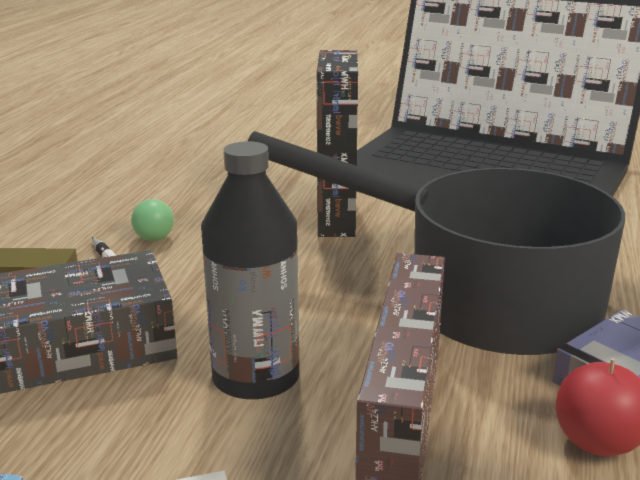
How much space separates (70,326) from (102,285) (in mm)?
50

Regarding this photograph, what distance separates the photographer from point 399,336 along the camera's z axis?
1.676 feet

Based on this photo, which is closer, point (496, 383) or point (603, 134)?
point (496, 383)

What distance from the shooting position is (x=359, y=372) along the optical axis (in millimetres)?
627

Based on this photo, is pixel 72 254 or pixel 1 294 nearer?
pixel 1 294

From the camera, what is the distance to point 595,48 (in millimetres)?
1011

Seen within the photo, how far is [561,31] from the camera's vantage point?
102.8cm

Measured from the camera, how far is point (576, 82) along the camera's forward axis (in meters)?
1.025

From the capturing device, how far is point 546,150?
41.34 inches

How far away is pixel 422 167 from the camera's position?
0.996 metres

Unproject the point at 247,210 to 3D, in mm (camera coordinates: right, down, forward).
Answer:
(-48, -20, 544)

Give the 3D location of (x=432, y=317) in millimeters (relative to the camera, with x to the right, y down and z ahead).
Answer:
(73, 50, 531)

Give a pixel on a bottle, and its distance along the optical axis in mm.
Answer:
[251,280], 555 mm

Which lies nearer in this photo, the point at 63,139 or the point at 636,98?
the point at 636,98

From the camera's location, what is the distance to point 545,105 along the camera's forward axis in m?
1.045

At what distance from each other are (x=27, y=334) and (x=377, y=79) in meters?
0.953

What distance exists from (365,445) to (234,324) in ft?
0.489

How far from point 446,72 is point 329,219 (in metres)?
0.369
